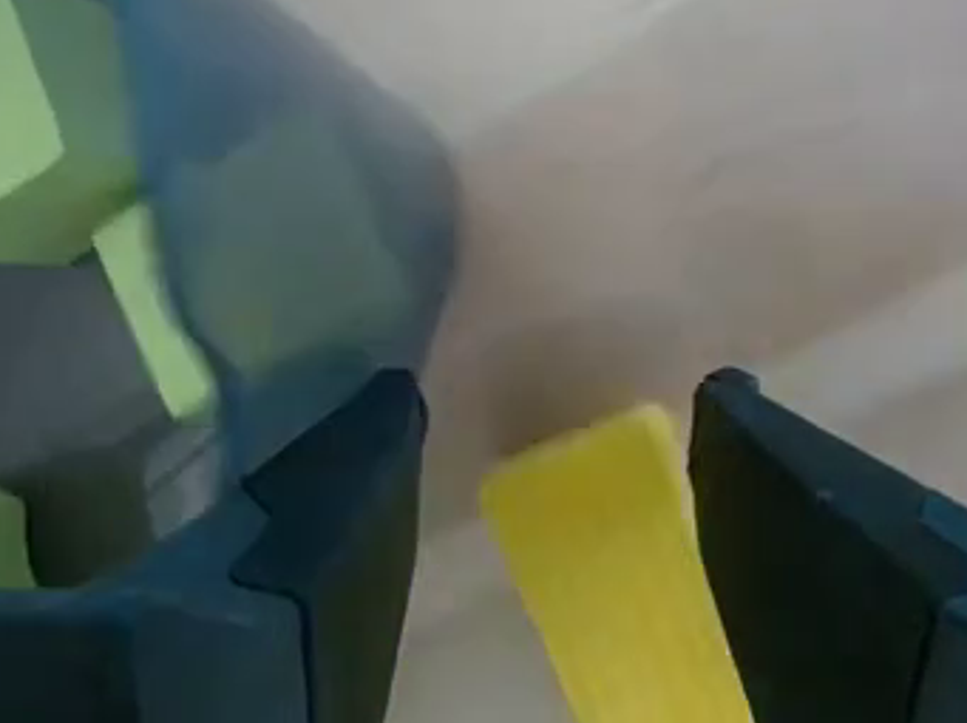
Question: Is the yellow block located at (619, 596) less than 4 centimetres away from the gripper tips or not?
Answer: yes

